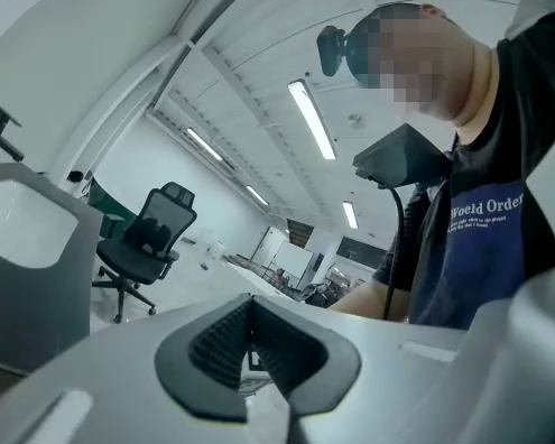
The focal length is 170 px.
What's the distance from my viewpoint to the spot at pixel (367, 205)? As far as I can tell, the spot at pixel (367, 205) is 10.7 feet from the camera.
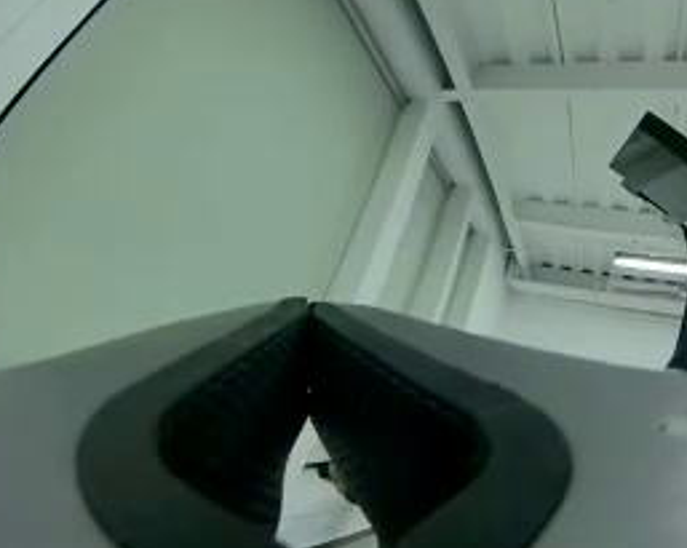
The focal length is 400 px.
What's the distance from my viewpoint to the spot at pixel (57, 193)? As far as I can tell, the spot at pixel (57, 193) is 2.7 feet from the camera.
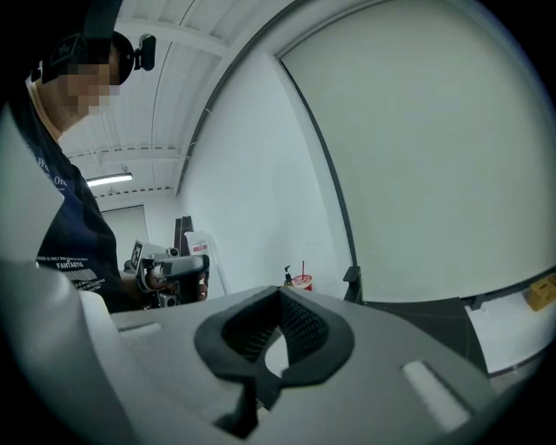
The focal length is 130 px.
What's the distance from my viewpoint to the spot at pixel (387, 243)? As far as I can tell, the spot at pixel (387, 243) is 1.6 feet from the camera.
